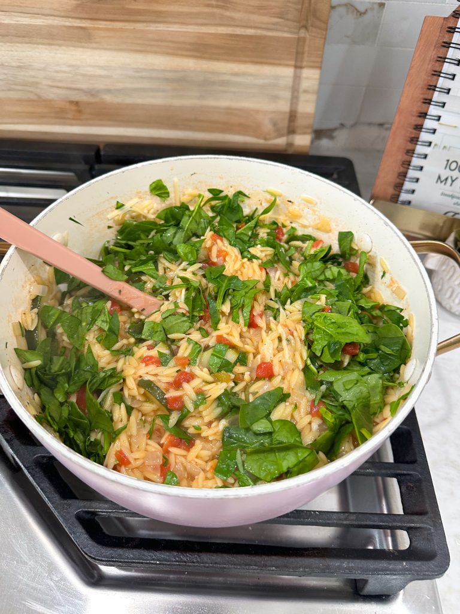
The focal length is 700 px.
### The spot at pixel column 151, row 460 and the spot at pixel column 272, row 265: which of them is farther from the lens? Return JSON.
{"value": "spot at pixel column 272, row 265"}

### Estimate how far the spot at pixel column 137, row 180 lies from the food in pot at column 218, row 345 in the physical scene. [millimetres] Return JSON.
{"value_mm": 143}

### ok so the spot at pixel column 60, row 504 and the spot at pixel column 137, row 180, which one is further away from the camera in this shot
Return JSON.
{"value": "spot at pixel column 137, row 180"}

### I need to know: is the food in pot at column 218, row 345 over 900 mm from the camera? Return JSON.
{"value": false}

